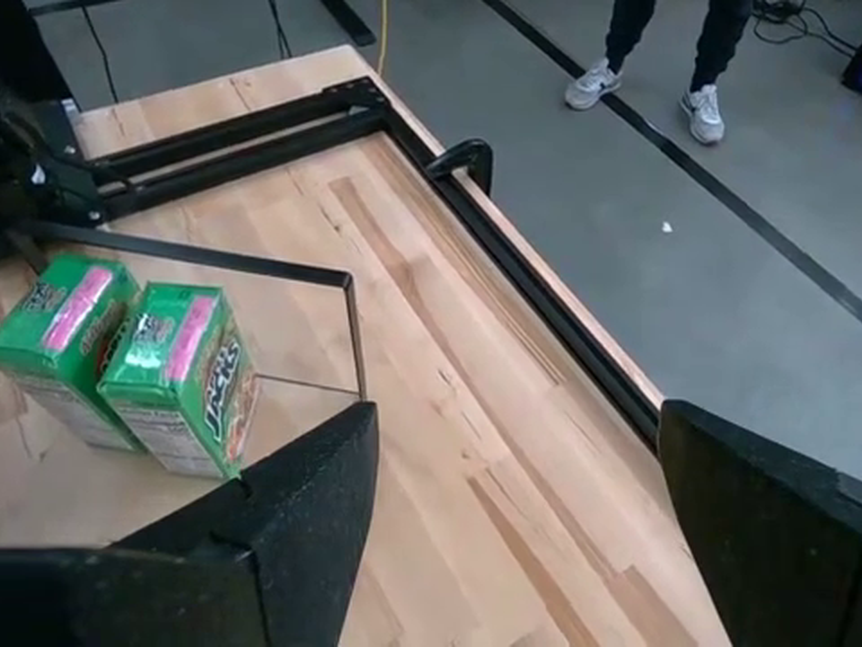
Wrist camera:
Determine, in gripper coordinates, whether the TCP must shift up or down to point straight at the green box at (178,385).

In the gripper's frame, pointing straight at the green box at (178,385) requires the gripper to move down.

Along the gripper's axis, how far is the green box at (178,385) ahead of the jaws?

The forward distance from the fingertips along the approach axis to the green box at (178,385) is 6.7 inches.

